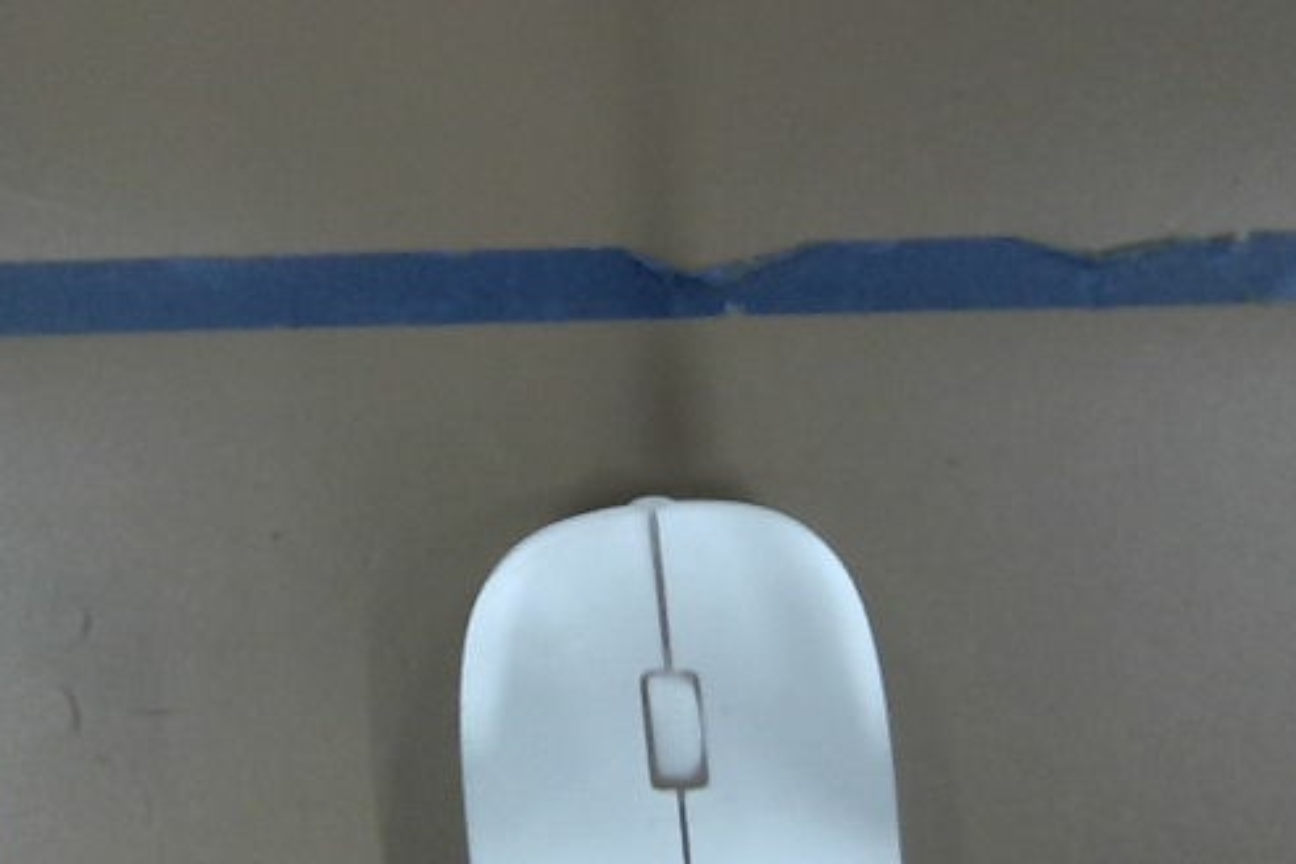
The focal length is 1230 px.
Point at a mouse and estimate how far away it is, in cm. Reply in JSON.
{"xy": [678, 728], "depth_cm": 16.0}
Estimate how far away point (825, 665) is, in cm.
16.0
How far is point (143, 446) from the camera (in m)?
0.172
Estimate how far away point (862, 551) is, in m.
0.178
